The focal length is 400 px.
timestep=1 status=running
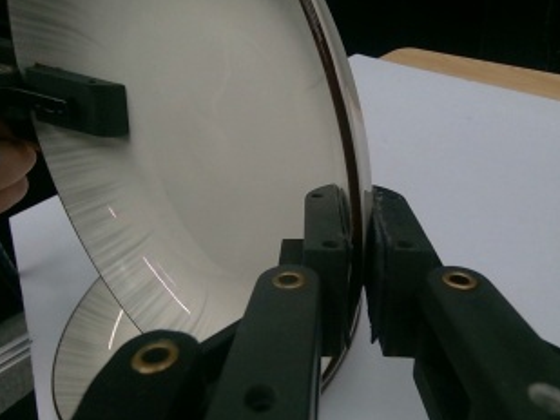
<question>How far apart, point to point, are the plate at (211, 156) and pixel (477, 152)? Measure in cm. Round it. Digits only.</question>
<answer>27</answer>
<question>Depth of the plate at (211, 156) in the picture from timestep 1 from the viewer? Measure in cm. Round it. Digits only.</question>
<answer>16</answer>
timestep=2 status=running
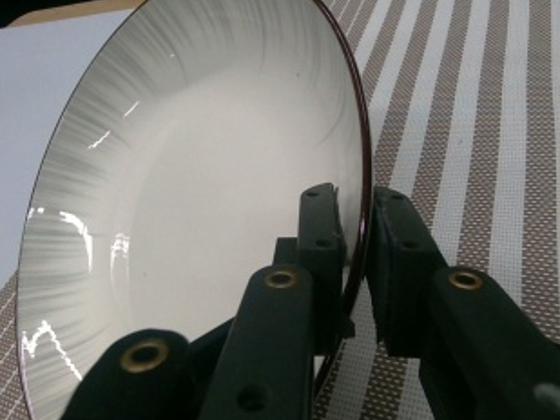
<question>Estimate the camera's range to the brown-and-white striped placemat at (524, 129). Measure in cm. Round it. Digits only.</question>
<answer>17</answer>
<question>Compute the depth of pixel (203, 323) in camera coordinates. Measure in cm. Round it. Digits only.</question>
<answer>15</answer>
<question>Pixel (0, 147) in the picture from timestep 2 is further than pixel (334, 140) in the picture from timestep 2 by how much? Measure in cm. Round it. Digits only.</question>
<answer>23</answer>
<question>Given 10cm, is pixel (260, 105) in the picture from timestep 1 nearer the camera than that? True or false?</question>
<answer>false</answer>
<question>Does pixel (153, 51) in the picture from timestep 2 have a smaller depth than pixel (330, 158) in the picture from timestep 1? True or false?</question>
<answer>false</answer>
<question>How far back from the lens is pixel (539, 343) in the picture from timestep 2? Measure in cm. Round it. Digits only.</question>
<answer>5</answer>
